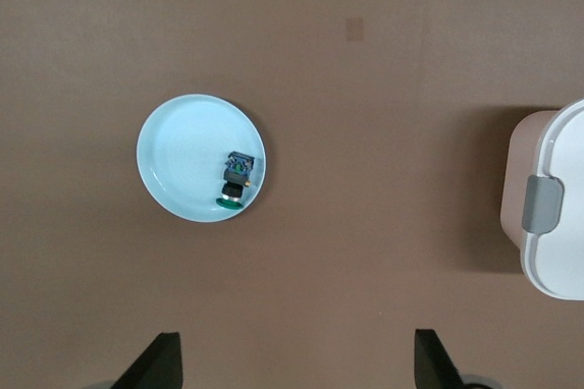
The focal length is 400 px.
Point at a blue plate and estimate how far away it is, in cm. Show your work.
Pixel: (190, 136)
Endpoints: (137, 158), (265, 158)
Size in the image = 265 − 137 = 128 px
Physical size ≈ 18.5 cm
Distance = focal length × physical size ÷ size in the image = 400 × 18.5 ÷ 128 = 57.8 cm
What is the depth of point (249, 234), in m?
0.608
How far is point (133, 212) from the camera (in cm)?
60.1
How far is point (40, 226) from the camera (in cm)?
60.9
